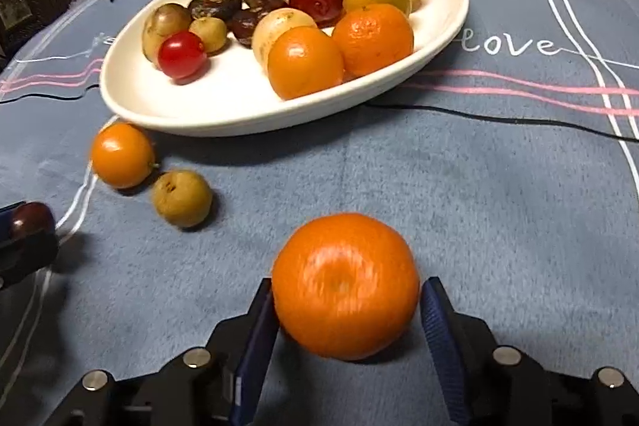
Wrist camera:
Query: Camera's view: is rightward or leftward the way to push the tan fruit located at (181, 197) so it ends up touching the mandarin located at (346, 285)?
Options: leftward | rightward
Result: rightward
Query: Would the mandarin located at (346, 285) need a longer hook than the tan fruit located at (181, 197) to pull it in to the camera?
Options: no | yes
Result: no
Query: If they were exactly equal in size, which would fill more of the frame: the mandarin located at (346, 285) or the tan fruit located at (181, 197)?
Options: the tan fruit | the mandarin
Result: the mandarin
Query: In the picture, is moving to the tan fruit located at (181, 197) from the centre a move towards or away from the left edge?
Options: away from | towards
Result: towards
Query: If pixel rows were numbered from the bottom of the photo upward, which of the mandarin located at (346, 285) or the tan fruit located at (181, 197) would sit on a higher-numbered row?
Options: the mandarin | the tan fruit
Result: the tan fruit
